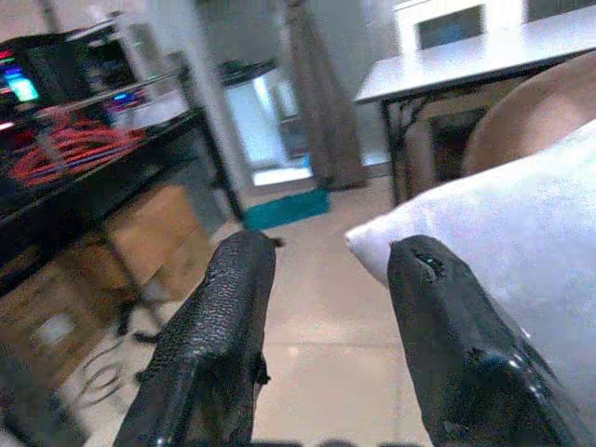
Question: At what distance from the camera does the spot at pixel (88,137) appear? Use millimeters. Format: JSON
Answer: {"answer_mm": 1079}

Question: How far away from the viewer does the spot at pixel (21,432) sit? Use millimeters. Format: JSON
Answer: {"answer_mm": 1037}

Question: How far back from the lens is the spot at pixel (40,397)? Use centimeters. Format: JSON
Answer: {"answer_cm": 102.7}

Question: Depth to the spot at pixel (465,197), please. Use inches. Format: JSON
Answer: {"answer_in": 8.6}

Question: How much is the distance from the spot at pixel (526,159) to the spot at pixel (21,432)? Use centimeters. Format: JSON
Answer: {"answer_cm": 136.2}

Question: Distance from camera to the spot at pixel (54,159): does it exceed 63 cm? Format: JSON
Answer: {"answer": true}

